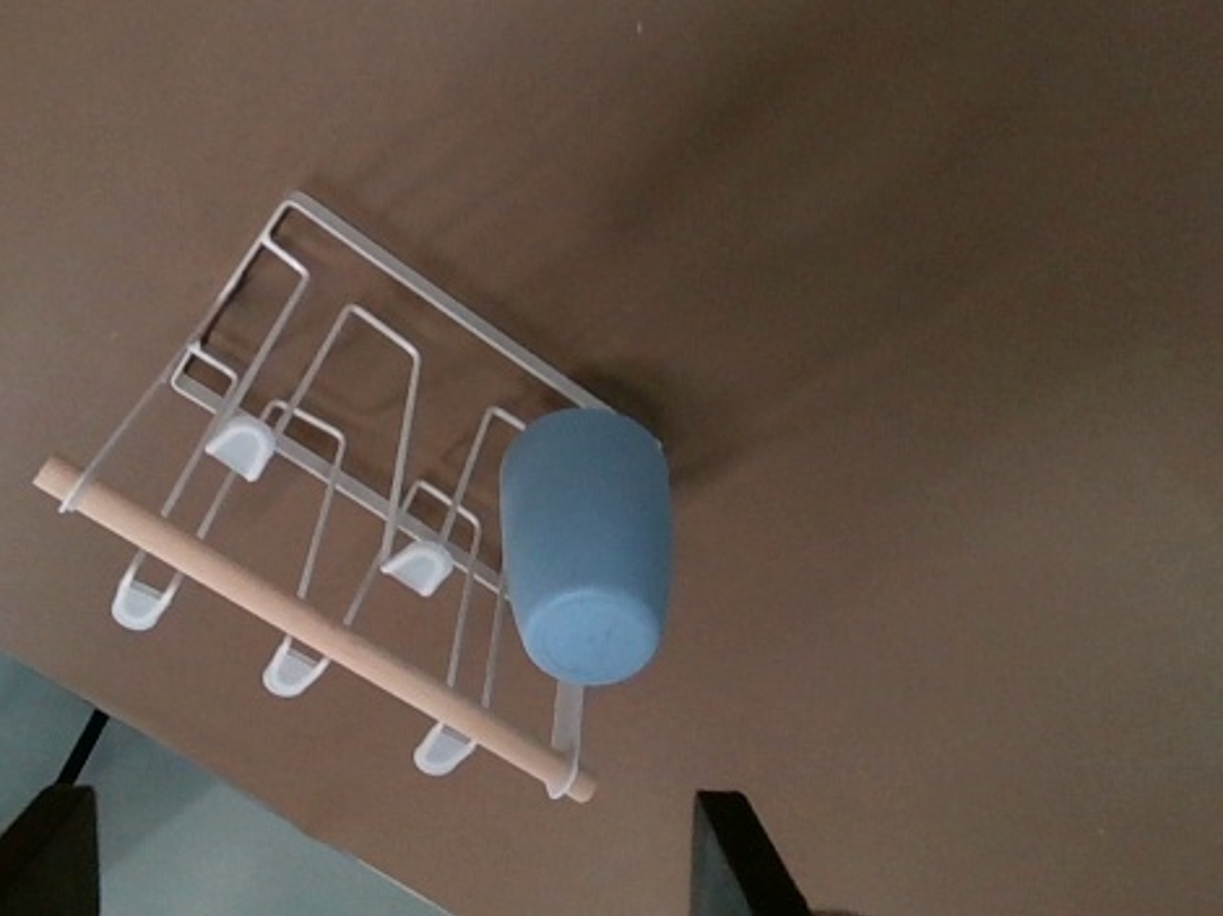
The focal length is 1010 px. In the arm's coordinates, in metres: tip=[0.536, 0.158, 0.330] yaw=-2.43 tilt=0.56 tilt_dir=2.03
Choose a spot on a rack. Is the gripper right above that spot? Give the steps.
Rack: pixel (329, 404)
Where the gripper would land: (552, 119)
Offset right in the picture ≈ -0.112 m
Offset up in the picture ≈ -0.154 m
Picture right, in the arm's axes = (cos(yaw), sin(yaw)) = (cos(-2.43), sin(-2.43)) = (-0.757, -0.653)
Picture up, in the arm's axes = (-sin(yaw), cos(yaw)) = (0.653, -0.757)
Move = offset right × picture right + offset up × picture up = -0.112 × (-0.757, -0.653) + (-0.154) × (0.653, -0.757) = (-0.016, 0.190) m
Goal = tip + move = (0.536, 0.158) + (-0.016, 0.190) = (0.520, 0.348) m
Length of the move = √((-0.016)² + 0.190²) = 0.191 m
Lined up (within 0.02 m)? 0.191 ≥ 0.02, so no
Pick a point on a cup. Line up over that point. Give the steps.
Cup: pixel (586, 547)
Where the gripper would land: (552, 119)
Offset right in the picture ≈ 0.027 m
Offset up in the picture ≈ -0.121 m
Picture right, in the arm's axes = (cos(yaw), sin(yaw)) = (cos(-2.43), sin(-2.43)) = (-0.757, -0.653)
Picture up, in the arm's axes = (-sin(yaw), cos(yaw)) = (0.653, -0.757)
Move = offset right × picture right + offset up × picture up = 0.027 × (-0.757, -0.653) + (-0.121) × (0.653, -0.757) = (-0.099, 0.074) m
Goal = tip + move = (0.536, 0.158) + (-0.099, 0.074) = (0.437, 0.232) m
Length of the move = √((-0.099)² + 0.074²) = 0.124 m
Lined up to begin with (within 0.02 m)? 0.124 ≥ 0.02, so no
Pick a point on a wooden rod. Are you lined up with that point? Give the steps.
Wooden rod: pixel (305, 625)
Where the gripper would land: (552, 119)
Offset right in the picture ≈ -0.076 m
Offset up in the picture ≈ -0.138 m
Picture right, in the arm's axes = (cos(yaw), sin(yaw)) = (cos(-2.43), sin(-2.43)) = (-0.757, -0.653)
Picture up, in the arm's axes = (-sin(yaw), cos(yaw)) = (0.653, -0.757)
Move = offset right × picture right + offset up × picture up = -0.076 × (-0.757, -0.653) + (-0.138) × (0.653, -0.757) = (-0.033, 0.154) m
Goal = tip + move = (0.536, 0.158) + (-0.033, 0.154) = (0.503, 0.312) m
Length of the move = √((-0.033)² + 0.154²) = 0.157 m
Lined up (within 0.02 m)? 0.157 ≥ 0.02, so no
